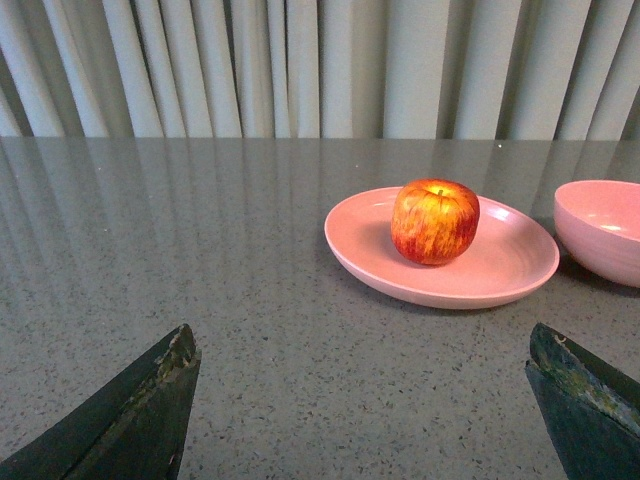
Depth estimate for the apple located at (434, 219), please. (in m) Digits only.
0.302
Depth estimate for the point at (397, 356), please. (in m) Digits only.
0.251
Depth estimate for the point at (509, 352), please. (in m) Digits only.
0.255
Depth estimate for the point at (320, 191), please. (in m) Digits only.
0.499
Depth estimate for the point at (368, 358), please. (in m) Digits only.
0.250
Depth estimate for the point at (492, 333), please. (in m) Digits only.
0.271
